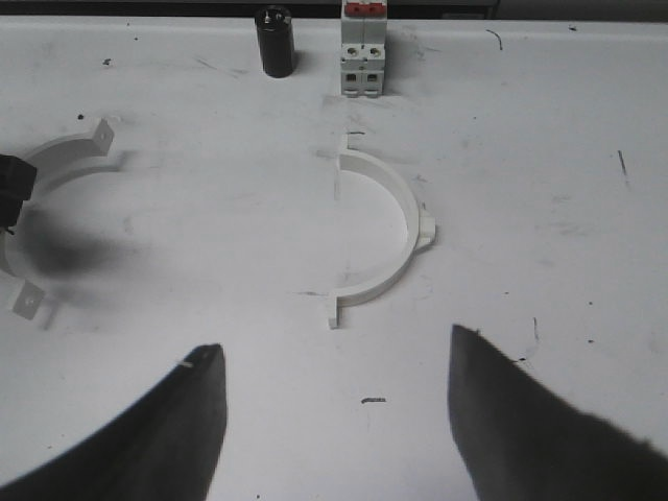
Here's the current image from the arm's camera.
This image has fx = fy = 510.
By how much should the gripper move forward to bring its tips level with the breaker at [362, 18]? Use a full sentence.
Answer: Projected onto the approach axis, the distance from the fingertips to the breaker at [362, 18] comes to 32.9 centimeters.
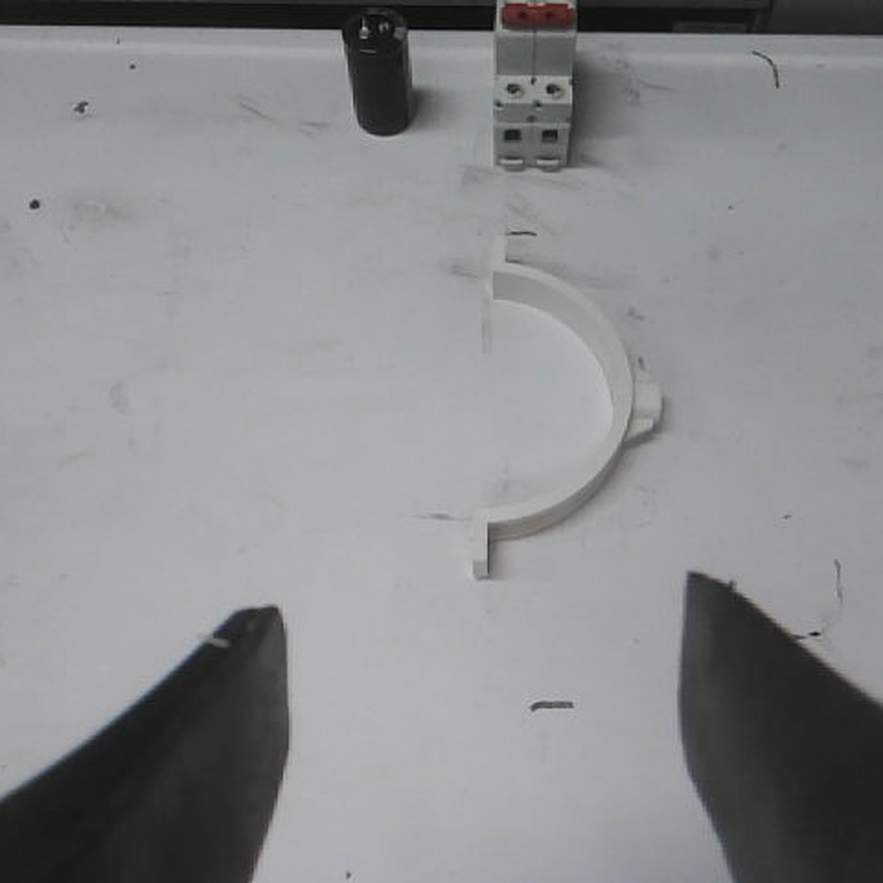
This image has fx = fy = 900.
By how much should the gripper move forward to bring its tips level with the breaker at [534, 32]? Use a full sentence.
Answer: Projected onto the approach axis, the distance from the fingertips to the breaker at [534, 32] comes to 32.9 centimeters.
